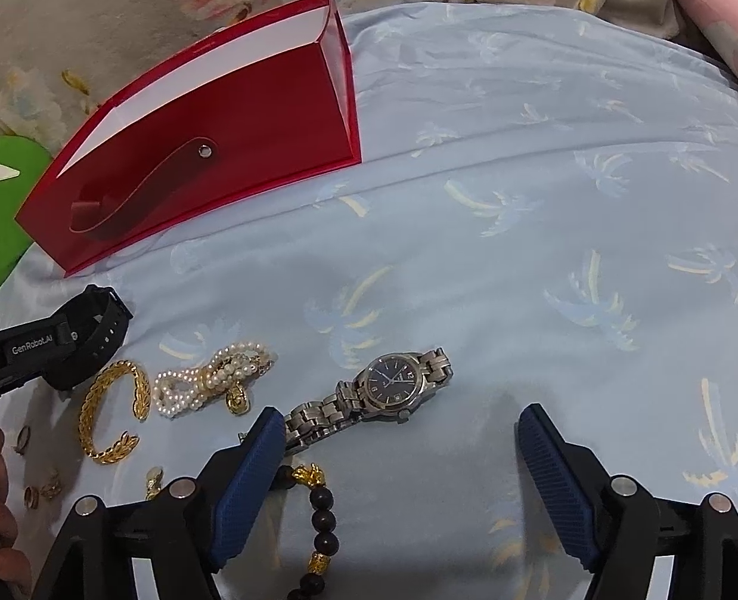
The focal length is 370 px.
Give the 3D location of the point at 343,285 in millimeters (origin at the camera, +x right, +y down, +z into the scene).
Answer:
(-12, -7, 171)

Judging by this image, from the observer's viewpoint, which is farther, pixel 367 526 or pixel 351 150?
pixel 351 150

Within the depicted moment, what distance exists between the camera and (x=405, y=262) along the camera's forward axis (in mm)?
171

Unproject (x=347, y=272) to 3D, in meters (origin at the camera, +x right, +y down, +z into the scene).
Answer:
(-0.010, -0.013, 0.175)

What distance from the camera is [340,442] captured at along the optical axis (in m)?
0.13

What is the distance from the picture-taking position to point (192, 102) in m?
0.19

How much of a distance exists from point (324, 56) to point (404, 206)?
0.10m

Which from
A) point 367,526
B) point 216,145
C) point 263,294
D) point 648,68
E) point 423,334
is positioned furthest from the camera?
point 648,68

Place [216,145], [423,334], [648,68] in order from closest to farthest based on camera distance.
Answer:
[423,334] < [216,145] < [648,68]

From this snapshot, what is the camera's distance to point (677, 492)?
8.0 centimetres

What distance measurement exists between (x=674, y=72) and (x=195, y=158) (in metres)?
0.53

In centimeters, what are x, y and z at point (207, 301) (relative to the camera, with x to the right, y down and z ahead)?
(-8.9, 0.0, 18.9)

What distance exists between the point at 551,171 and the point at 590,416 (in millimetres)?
149

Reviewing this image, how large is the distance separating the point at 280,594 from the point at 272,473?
4.9cm

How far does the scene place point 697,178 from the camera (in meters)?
0.17

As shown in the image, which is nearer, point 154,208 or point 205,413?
point 205,413

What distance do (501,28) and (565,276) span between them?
375mm

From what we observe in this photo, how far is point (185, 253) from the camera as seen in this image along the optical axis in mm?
214

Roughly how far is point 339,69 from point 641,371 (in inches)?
10.46

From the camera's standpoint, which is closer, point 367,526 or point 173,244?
point 367,526

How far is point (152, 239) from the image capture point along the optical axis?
0.838 ft

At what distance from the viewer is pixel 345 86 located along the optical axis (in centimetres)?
25.5

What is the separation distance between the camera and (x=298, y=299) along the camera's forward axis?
17.3 cm
